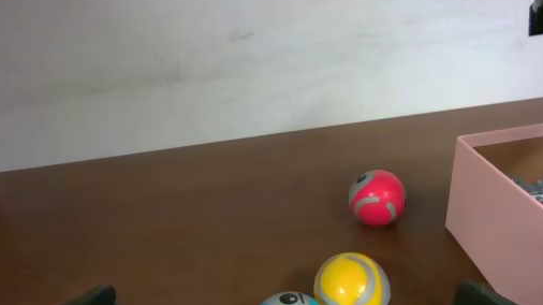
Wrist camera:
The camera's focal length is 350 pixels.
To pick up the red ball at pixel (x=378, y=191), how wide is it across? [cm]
5.5 centimetres.

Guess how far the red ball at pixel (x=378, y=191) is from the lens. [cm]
34.8 centimetres.

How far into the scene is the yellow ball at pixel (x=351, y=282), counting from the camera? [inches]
9.7 inches.

